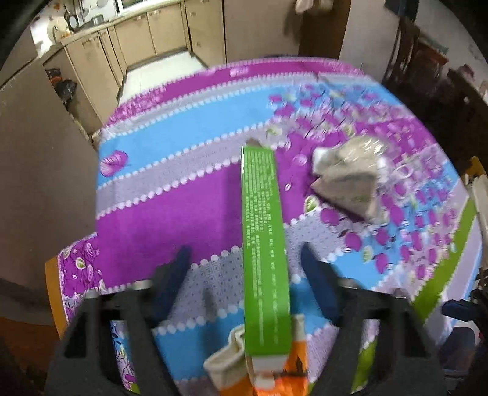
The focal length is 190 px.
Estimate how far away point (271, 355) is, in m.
0.067
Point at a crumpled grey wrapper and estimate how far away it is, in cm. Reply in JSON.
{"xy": [344, 180], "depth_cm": 12.9}
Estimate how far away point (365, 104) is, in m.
0.243
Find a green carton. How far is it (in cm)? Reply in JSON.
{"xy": [263, 243], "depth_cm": 10.3}
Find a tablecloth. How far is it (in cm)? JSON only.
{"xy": [182, 213], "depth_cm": 15.5}
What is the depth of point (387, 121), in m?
0.226
